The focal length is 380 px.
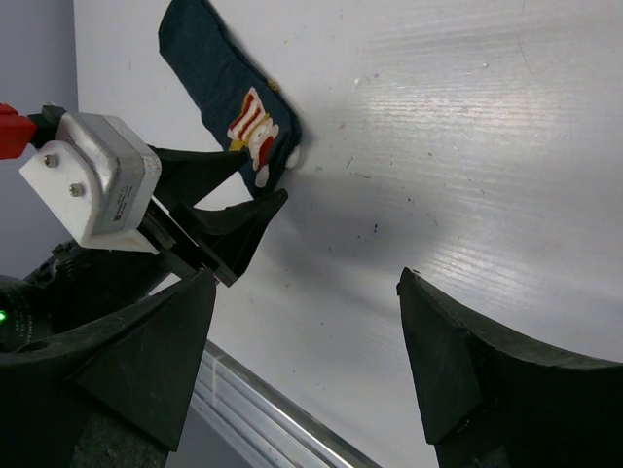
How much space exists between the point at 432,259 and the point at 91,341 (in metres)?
0.20

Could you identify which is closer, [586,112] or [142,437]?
[142,437]

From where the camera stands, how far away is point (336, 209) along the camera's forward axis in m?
0.29

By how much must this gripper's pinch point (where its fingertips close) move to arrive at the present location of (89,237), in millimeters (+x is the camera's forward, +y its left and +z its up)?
(17, 96, 16)

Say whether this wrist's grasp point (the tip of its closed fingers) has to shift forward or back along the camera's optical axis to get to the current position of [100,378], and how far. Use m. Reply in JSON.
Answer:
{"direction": "back", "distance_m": 0.076}

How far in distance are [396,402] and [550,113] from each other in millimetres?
210

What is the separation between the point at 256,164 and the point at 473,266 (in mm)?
200

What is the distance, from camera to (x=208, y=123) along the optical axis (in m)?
0.38

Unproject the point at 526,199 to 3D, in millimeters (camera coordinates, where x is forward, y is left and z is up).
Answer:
(203, -111, 17)

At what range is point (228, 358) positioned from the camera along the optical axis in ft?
1.39

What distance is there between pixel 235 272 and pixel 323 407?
14.3 centimetres

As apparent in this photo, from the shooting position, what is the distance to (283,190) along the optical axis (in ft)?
1.00

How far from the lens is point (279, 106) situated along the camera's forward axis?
31.1 centimetres

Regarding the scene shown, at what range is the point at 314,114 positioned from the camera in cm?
29.8

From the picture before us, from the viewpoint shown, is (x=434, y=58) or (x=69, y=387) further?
(x=434, y=58)

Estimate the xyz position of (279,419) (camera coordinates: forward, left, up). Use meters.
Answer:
(0.366, 0.038, -0.181)

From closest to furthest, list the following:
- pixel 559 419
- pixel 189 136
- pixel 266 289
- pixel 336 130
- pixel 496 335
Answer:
1. pixel 559 419
2. pixel 496 335
3. pixel 336 130
4. pixel 266 289
5. pixel 189 136

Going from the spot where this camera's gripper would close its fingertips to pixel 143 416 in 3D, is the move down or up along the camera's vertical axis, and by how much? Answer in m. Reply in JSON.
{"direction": "down", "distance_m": 0.026}

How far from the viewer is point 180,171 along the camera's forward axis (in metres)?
0.27

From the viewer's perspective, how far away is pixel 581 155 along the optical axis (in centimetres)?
18.5

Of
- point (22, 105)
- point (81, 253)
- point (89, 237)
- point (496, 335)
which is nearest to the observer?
point (496, 335)

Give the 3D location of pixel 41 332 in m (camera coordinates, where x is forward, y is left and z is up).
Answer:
(0.187, 0.137, -0.050)

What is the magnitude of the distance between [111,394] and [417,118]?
221 mm

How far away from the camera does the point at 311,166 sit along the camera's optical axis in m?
0.31

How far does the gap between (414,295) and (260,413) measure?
12.74 inches

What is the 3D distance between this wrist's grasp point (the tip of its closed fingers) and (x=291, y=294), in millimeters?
195

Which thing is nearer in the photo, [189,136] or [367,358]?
[367,358]
